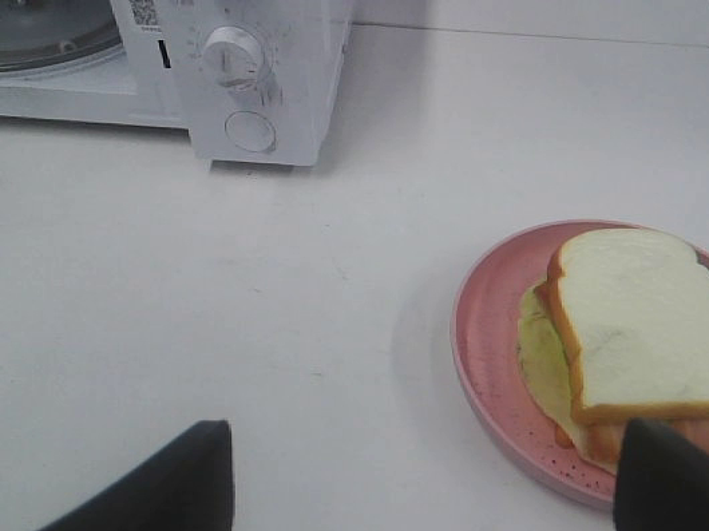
Q1. How far must the arm move sideways so the gripper is aligned with the microwave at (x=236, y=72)?
A1. 12 cm to the left

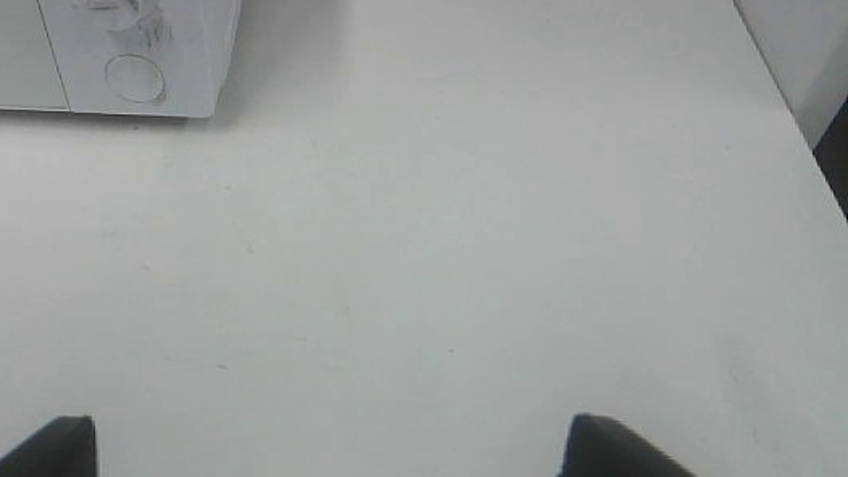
Q2. How far must the arm move sideways so the gripper is aligned with the microwave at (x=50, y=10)?
A2. 15 cm to the left

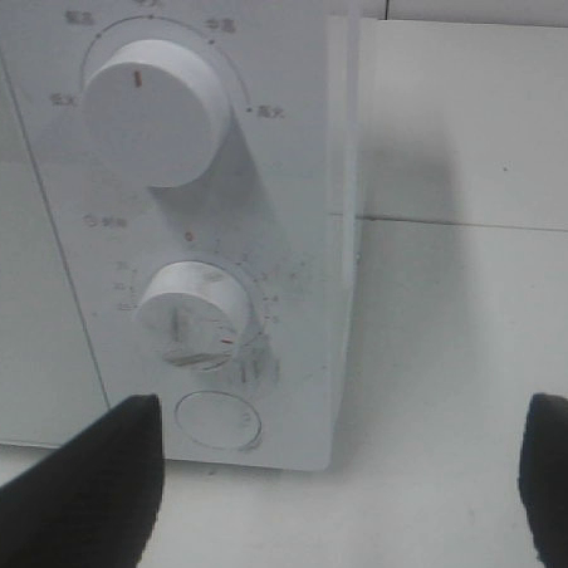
Q3. How far must the arm move sideways so the gripper is aligned with the microwave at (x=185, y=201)?
A3. 5 cm to the left

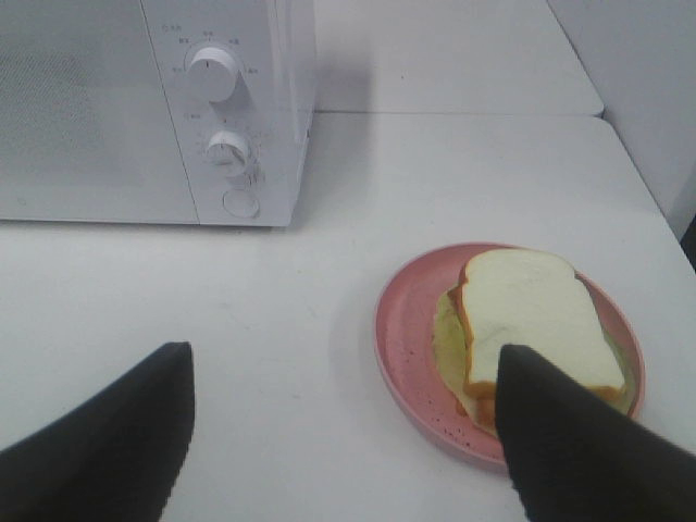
Q4. How far must the arm move sideways so the gripper is aligned with the round pink plate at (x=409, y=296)?
A4. 6 cm to the right

